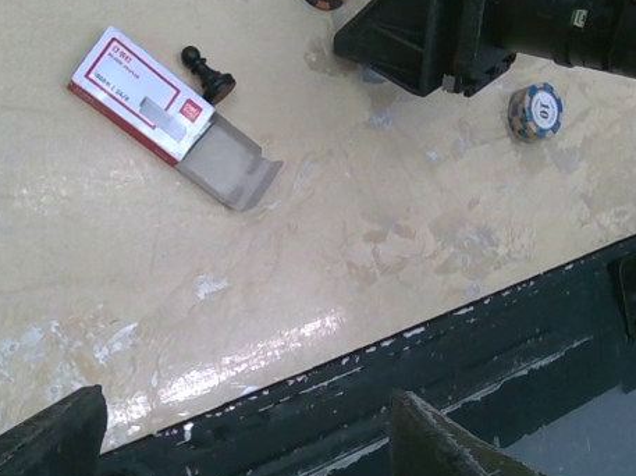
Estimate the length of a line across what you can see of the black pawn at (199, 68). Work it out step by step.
Actual span: about 3.4 cm
Edges: (182, 51), (226, 95)
Span in the image = sqrt((226 - 182)^2 + (95 - 51)^2) = 62 px
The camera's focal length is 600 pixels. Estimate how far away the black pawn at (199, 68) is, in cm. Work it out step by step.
Depth = focal length * actual span / span in the image = 600 * 3.4 / 62 = 32.9 cm
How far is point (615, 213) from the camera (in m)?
0.498
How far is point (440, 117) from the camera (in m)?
0.413
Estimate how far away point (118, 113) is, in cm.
30.5
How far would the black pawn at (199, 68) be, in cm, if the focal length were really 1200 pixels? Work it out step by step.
Depth = focal length * actual span / span in the image = 1200 * 3.4 / 62 = 65.8 cm
